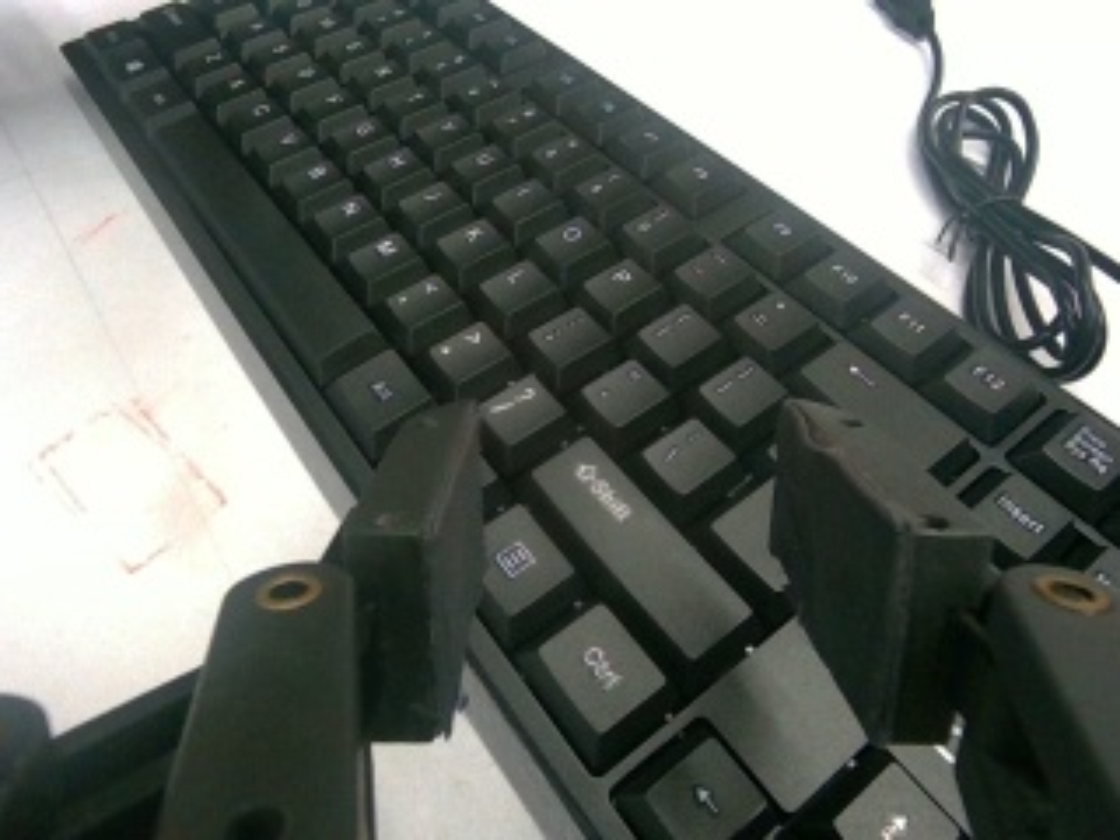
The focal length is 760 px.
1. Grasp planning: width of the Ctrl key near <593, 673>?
around 0.018m
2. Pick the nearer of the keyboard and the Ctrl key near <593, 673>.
the Ctrl key
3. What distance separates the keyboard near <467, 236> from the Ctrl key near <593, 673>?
around 0.107m
